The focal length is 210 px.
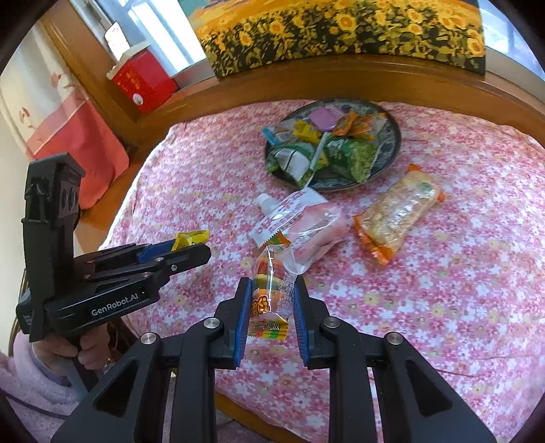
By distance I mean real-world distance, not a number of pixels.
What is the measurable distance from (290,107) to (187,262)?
276mm

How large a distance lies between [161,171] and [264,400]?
1.340 ft

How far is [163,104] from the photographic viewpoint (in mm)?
460

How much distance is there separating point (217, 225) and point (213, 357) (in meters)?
0.193

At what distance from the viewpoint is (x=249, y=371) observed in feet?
0.430

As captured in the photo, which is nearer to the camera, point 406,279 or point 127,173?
point 406,279

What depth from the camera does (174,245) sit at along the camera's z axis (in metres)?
0.170

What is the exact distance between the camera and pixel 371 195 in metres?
0.192

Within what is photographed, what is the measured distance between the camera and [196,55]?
0.472 meters

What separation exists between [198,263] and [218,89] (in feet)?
1.118

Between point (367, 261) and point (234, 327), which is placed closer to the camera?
point (234, 327)

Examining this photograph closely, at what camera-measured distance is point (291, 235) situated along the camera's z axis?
0.526ft

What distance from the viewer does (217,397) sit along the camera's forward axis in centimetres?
14.4

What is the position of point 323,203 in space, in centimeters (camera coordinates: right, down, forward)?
(4.2, -2.0, 16.8)

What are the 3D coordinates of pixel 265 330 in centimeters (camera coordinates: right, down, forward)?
(-0.4, 5.6, 10.6)

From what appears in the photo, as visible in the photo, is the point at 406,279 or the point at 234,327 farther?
the point at 406,279

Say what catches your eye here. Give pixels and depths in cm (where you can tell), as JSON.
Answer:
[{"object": "red box", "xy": [143, 82], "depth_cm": 39.1}, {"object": "dark plate", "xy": [391, 143], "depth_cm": 19.7}, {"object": "clear gummy candy packet", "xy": [272, 290]}, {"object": "orange-edged clear snack bag", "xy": [398, 215]}]

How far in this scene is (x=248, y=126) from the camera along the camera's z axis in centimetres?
31.8
